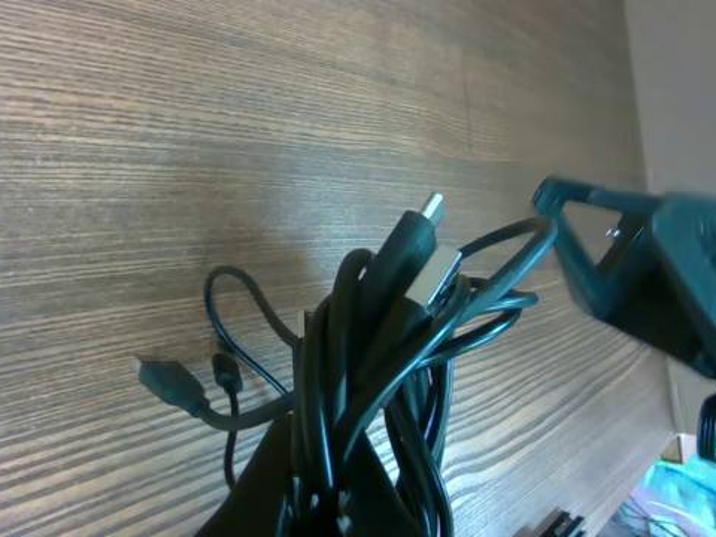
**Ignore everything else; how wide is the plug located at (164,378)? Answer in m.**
0.017 m

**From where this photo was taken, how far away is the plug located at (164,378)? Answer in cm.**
22.1 cm

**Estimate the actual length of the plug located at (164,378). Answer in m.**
0.036 m

